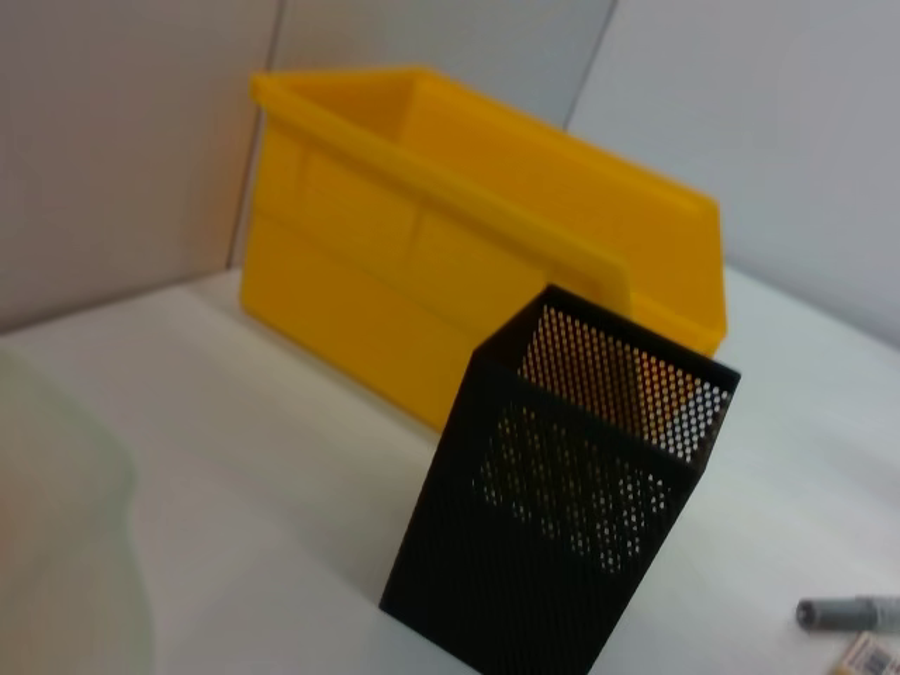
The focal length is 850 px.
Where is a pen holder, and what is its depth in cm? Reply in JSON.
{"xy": [580, 436], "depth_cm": 23.7}
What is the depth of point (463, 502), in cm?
26.4
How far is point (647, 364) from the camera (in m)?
0.298
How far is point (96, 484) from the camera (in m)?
0.245
